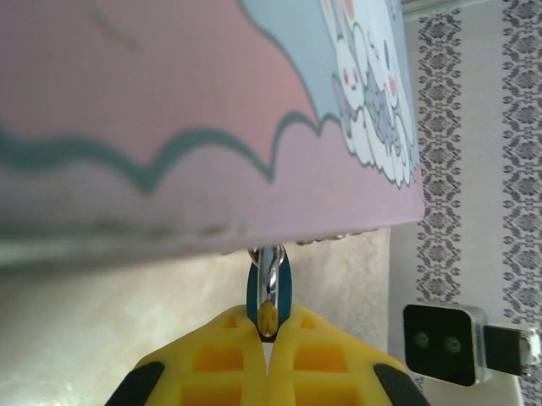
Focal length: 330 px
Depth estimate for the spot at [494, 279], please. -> The camera is 55 centimeters from the spot at [494, 279].
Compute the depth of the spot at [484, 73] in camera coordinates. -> It's about 58 centimeters away.
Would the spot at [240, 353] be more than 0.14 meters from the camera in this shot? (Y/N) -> N
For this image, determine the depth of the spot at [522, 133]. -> Somewhere near 55 centimeters.
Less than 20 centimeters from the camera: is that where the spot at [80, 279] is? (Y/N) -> Y
